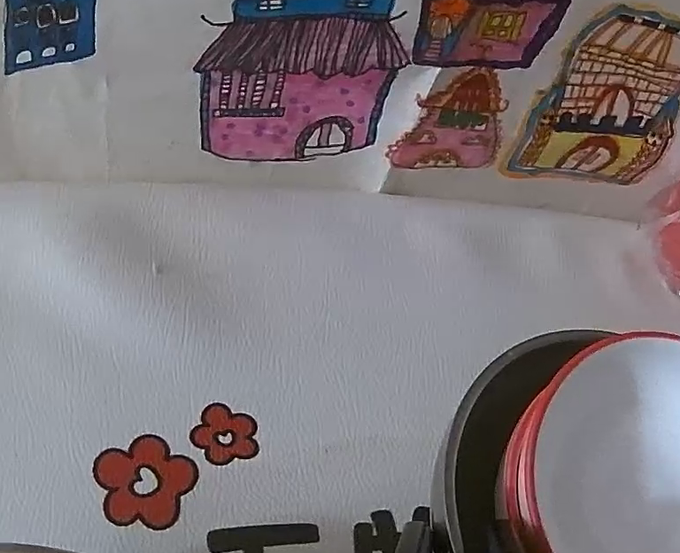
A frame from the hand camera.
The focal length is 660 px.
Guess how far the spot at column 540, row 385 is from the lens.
167 millimeters.
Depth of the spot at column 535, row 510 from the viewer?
137 millimeters.
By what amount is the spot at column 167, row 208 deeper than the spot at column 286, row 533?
77 millimeters.
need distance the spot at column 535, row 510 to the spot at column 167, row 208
188 millimeters.
